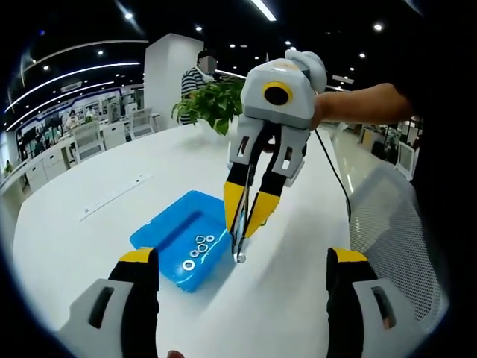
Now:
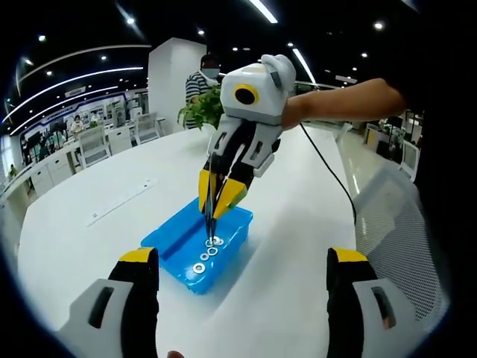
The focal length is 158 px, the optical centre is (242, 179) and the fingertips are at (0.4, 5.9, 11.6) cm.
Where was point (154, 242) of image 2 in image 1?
[144, 238]
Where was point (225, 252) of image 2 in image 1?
[215, 249]
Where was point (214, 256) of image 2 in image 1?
[204, 253]
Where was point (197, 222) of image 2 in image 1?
[189, 218]
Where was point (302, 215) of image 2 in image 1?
[297, 213]
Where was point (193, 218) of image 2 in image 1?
[184, 214]
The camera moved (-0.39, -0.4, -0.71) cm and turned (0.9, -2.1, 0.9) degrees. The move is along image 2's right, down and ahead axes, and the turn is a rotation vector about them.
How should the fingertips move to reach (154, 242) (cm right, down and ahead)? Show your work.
In image 1: (144, 238)
Lens distortion: too large to triangulate
Estimated depth: about 21.8 cm
Right of the camera: about -14.5 cm
Down from the camera: about 10.4 cm
From the fingertips = (right, down, depth) - fingertips = (-14.5, 10.4, 21.8) - (0.4, 5.9, 11.6) = (-14.9, 4.5, 10.2) cm
Would closing now pinch that exact spot? no
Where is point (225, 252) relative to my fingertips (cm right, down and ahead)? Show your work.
In image 1: (215, 249)
Lens distortion: small
Corrected for the turn = (215, 249) rotated by (-0.9, 2.1, -0.9) degrees = (222, 252)
Disparity in x = 222 - 225 = -3 px, too small to triangulate
Estimated depth: about 21.2 cm
Right of the camera: about -2.4 cm
Down from the camera: about 10.6 cm
From the fingertips = (right, down, depth) - fingertips = (-2.4, 10.6, 21.2) - (0.4, 5.9, 11.6) = (-2.8, 4.7, 9.6) cm
Would closing now pinch that exact spot? no
